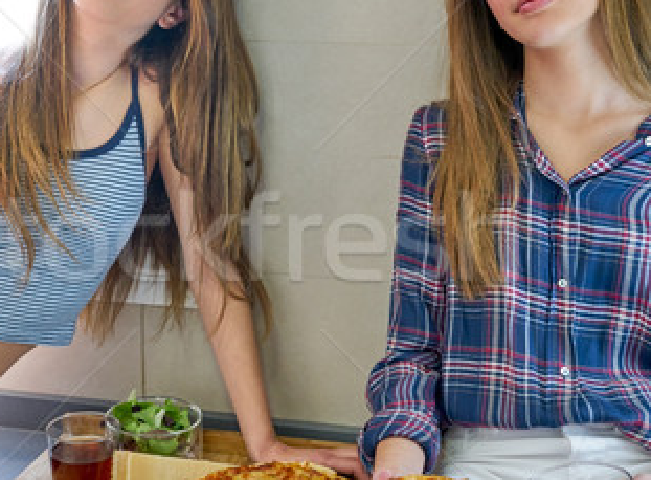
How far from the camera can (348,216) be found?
170 cm

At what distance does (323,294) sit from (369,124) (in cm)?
32

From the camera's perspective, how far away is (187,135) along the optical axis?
1.58 meters

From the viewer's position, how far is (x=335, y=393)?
1762 mm

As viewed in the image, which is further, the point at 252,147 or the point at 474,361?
the point at 252,147

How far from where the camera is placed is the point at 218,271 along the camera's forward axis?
5.42 feet

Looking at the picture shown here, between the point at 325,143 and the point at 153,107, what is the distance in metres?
0.31

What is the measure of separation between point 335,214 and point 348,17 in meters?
0.34

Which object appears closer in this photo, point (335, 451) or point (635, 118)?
point (635, 118)

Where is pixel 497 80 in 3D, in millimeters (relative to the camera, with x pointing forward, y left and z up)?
(1416, -248, 232)

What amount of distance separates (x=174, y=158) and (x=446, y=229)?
1.67ft

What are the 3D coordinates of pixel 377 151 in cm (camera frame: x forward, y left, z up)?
(167, -9, 15)

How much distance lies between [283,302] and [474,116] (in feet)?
1.80

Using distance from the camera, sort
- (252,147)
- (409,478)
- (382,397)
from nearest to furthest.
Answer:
(409,478) → (382,397) → (252,147)

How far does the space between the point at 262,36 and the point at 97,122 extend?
0.33 metres

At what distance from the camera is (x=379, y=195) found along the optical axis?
5.52ft

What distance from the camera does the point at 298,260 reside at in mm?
1721

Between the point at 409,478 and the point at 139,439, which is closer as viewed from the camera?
the point at 409,478

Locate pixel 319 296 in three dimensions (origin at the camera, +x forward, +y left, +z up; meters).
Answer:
(1.73, 0.01, -0.10)

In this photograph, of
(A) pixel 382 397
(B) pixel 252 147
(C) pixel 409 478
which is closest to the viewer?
(C) pixel 409 478

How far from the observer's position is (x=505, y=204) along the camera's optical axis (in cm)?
134

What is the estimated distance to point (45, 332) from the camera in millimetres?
1529

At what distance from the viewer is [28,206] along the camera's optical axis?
1462 millimetres
